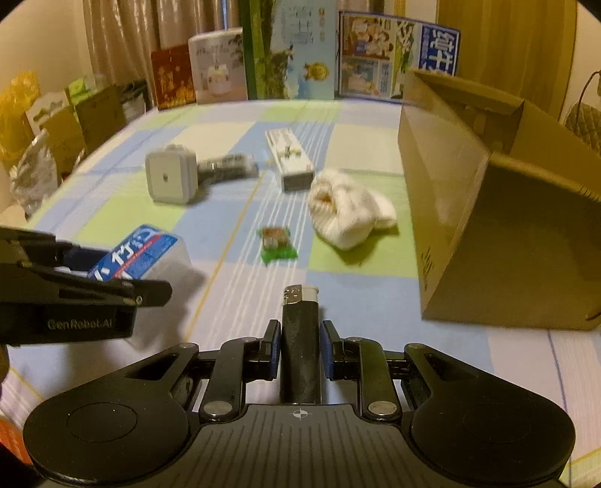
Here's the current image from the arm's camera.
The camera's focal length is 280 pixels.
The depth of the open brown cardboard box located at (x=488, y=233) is 5 inches.
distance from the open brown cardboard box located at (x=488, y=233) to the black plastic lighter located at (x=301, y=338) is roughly 4 inches
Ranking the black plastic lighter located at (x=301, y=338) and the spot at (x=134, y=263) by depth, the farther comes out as the spot at (x=134, y=263).
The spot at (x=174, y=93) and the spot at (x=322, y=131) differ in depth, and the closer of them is the spot at (x=322, y=131).
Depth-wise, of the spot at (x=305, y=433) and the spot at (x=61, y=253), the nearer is the spot at (x=305, y=433).
